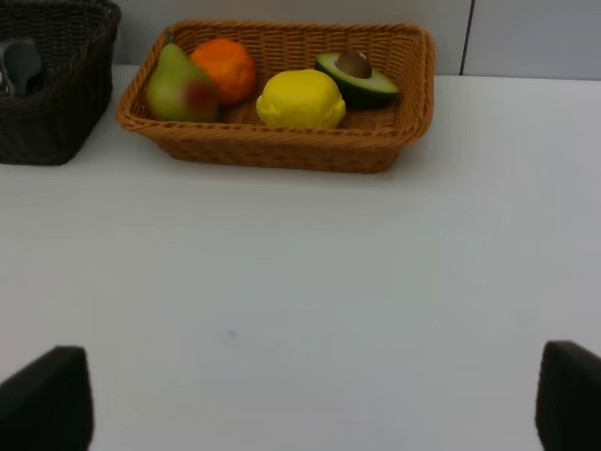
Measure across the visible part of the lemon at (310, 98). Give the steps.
Real size ≈ 8.1 cm
Endpoints: (259, 97), (343, 100)
Size in the image = sqrt((343 - 259)^2 + (100 - 97)^2) = 84 px
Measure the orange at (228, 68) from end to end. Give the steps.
Real size ≈ 7.5 cm
Endpoints: (209, 40), (247, 96)
Size in the image = sqrt((247 - 209)^2 + (96 - 40)^2) = 68 px
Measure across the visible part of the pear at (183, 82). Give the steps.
Real size ≈ 6.2 cm
Endpoints: (149, 81), (214, 83)
Size in the image = sqrt((214 - 149)^2 + (83 - 81)^2) = 65 px
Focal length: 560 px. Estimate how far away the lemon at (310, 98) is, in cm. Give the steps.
Distance = focal length * real size / size in the image = 560 * 8.1 / 84 = 54.0 cm
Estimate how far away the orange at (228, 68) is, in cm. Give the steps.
Distance = focal length * real size / size in the image = 560 * 7.5 / 68 = 61.8 cm
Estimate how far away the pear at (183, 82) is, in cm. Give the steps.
Distance = focal length * real size / size in the image = 560 * 6.2 / 65 = 53.4 cm
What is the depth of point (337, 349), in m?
0.422
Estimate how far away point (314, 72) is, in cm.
55.2
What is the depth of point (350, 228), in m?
0.505
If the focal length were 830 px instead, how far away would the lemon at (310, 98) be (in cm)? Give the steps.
Distance = focal length * real size / size in the image = 830 * 8.1 / 84 = 80.0 cm
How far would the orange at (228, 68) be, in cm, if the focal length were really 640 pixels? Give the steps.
Distance = focal length * real size / size in the image = 640 * 7.5 / 68 = 70.6 cm
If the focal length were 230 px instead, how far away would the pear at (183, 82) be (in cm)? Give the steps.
Distance = focal length * real size / size in the image = 230 * 6.2 / 65 = 21.9 cm
